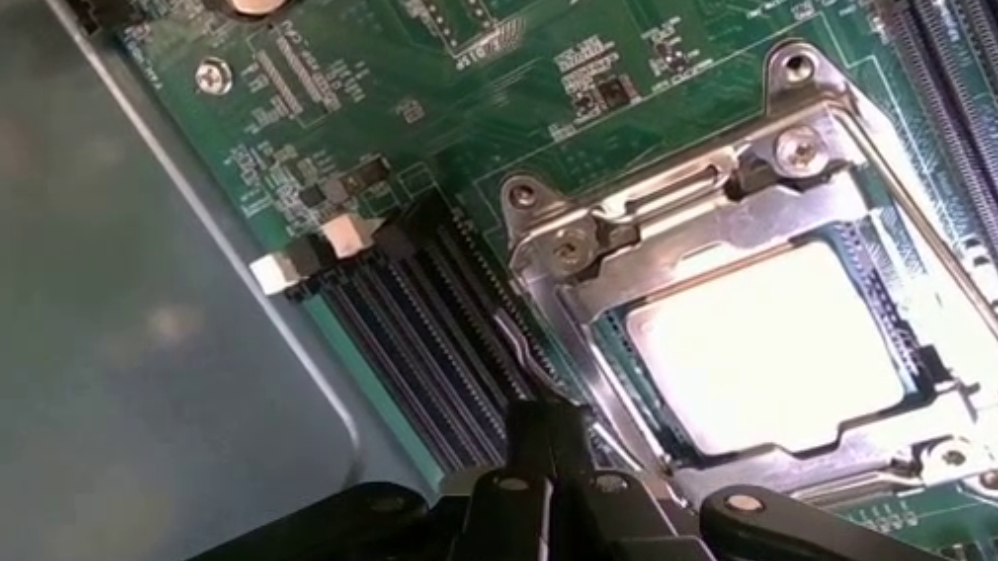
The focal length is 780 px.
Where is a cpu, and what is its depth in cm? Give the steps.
Position in the image: (767, 346)
Endpoints: (666, 404), (871, 317)
Size in pixels = √((871 - 666)² + (404 - 317)²) = 223 px
Physical size ≈ 4.3 cm
Distance = focal length × physical size / size in pixels = 780 × 4.3 / 223 = 15.0 cm
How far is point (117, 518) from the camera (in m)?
0.13
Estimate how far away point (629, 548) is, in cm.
8.6
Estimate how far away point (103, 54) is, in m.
0.17
